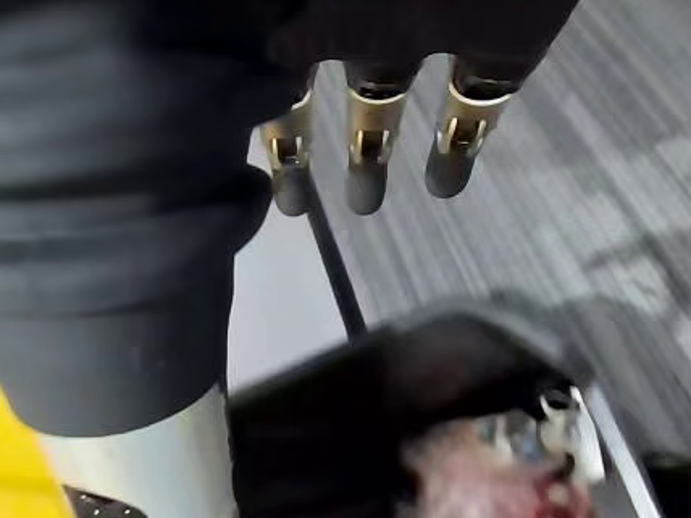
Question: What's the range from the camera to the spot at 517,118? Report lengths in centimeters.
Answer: 72.3 cm

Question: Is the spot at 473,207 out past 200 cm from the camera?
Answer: nope

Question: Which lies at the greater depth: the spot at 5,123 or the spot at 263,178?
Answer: the spot at 263,178

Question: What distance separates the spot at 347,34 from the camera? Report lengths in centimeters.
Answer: 6.4 cm

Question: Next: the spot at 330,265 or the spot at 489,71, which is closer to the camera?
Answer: the spot at 489,71

